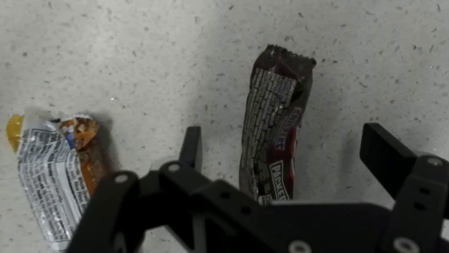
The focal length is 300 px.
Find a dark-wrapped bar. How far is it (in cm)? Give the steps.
Position in the image: (271, 119)
Opposite edges: (243, 120), (297, 129)
Span in the image = sqrt((297 - 243)**2 + (129 - 120)**2) = 55 px
Physical span ~ 2.7 cm
Depth = focal length * physical span / span in the image = 300 * 2.7 / 55 = 14.7 cm
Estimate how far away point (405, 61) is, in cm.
16.6
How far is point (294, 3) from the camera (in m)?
0.154
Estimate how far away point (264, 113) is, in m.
0.141
